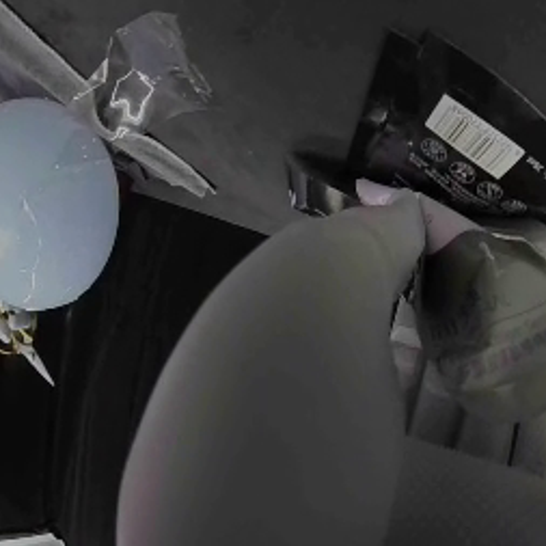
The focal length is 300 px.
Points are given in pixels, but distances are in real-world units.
(1) Distance between the spot at (411, 24) and the spot at (113, 462) please
A rough figure will do. Use a full sentence.
Solution: The distance of the spot at (411, 24) from the spot at (113, 462) is about 136 centimeters.
(2) Would you say the spot at (257, 31) lies more than 20 centimeters from where the camera is? (Y/N)
Solution: N.
(3) Could you estimate how far the spot at (411, 24) is from the camera? A rough figure will do. Use a full sentence.
Solution: Relative to the camera, the spot at (411, 24) sits at a depth of 7 centimeters.
(4) What depth does the camera see the spot at (154, 247) at? A rough figure will do. Use a full sentence.
Solution: Judging by eye, the spot at (154, 247) is 112 centimeters from the camera.
(5) Estimate the camera's range to the spot at (113, 462). A rough figure will do. Use a full sentence.
Solution: The spot at (113, 462) sits 103 centimeters from the camera.
(6) How far does the camera sit from the spot at (234, 67)? A rough figure will do. Use a full sentence.
Solution: In this image, the depth of the spot at (234, 67) is roughly 13 centimeters.
(7) What is the depth value of the spot at (128, 238)? A rough figure will do. Use a full sentence.
Solution: From where the picture was taken, the spot at (128, 238) is about 122 centimeters away.
